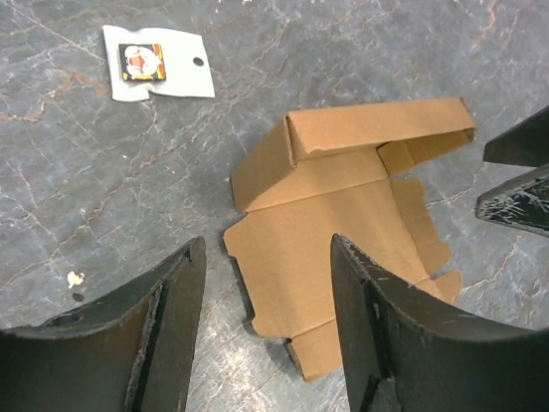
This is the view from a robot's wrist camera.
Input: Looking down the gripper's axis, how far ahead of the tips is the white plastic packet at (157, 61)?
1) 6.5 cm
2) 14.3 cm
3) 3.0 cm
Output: 2
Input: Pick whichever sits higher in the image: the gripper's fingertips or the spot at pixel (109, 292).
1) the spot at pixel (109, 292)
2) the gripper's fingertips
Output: 2
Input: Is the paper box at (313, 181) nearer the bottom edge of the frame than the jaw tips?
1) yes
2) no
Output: 2
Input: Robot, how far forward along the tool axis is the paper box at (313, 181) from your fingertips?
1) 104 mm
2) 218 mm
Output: 1
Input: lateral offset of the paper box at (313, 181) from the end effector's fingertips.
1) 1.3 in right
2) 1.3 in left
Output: 1
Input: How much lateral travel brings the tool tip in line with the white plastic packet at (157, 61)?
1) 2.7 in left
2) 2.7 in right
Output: 1
